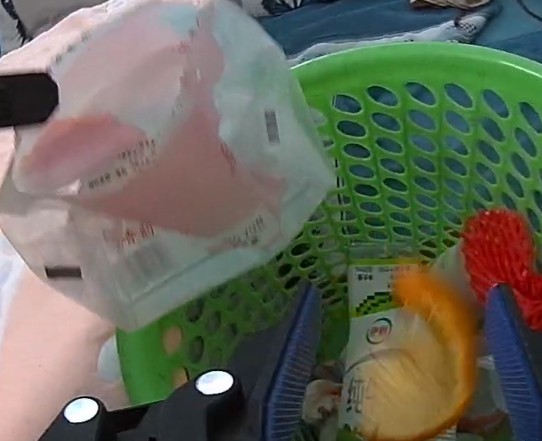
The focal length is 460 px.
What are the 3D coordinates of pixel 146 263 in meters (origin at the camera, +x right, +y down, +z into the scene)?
(-0.044, 0.015, 0.157)

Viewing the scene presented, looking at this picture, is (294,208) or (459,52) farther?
(459,52)

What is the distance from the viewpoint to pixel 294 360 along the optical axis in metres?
0.09

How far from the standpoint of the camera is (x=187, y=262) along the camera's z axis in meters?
0.16

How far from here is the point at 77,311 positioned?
23.6cm

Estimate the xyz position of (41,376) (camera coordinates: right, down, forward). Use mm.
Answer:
(-130, 84, 220)

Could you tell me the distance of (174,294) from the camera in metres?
0.16

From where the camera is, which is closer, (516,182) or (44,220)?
(44,220)

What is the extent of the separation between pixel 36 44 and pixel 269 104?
61.5cm

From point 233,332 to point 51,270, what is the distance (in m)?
0.14

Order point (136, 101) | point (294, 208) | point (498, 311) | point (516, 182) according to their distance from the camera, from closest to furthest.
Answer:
point (498, 311)
point (136, 101)
point (294, 208)
point (516, 182)

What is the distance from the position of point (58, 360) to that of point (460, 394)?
0.22m

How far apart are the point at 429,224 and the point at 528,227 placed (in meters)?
0.08

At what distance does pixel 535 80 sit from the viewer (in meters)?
0.21

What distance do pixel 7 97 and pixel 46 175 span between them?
0.03 meters

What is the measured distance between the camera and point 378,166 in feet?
1.00

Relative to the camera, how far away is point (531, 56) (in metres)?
0.63

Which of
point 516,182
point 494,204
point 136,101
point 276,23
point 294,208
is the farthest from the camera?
point 276,23

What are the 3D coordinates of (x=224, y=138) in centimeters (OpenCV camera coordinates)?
(-1.6, -2.6, 15.0)

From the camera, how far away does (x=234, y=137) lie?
0.15m

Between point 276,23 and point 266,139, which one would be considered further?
point 276,23

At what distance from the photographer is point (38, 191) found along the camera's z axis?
5.54 inches

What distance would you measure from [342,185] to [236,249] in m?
0.17
